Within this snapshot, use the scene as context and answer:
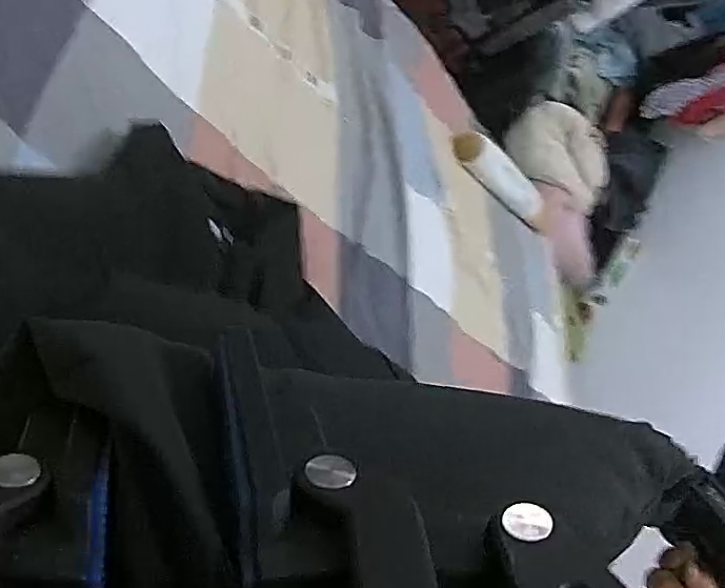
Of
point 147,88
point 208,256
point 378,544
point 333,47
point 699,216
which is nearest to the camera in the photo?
point 378,544

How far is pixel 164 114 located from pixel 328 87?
0.320m

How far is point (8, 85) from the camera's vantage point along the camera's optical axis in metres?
0.426

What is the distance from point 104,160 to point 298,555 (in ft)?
1.634

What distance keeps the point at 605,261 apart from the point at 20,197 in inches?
88.99

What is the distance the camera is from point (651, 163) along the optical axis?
2235 millimetres

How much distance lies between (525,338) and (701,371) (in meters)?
1.183

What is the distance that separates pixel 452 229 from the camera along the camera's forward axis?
3.457 ft

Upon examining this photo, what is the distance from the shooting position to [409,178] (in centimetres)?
96.3

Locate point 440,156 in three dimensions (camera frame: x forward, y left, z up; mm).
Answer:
(1111, -141, 233)

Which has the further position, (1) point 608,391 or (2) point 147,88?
(1) point 608,391

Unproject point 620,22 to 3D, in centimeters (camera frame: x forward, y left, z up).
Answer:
(213.6, -102.4, 92.3)

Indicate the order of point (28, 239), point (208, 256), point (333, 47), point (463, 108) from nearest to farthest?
point (28, 239) < point (208, 256) < point (333, 47) < point (463, 108)

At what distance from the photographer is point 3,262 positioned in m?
0.335

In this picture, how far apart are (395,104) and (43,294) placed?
2.453 ft

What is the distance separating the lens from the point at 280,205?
58.3 centimetres

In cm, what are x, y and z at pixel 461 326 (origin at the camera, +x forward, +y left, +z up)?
(99.0, -15.4, -5.2)

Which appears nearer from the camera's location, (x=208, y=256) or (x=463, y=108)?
(x=208, y=256)

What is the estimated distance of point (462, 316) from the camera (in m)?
1.000

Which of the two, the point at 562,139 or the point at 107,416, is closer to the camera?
the point at 107,416

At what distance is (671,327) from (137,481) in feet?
7.717

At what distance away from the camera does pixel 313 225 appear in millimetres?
746

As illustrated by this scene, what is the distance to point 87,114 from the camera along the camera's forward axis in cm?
50.0
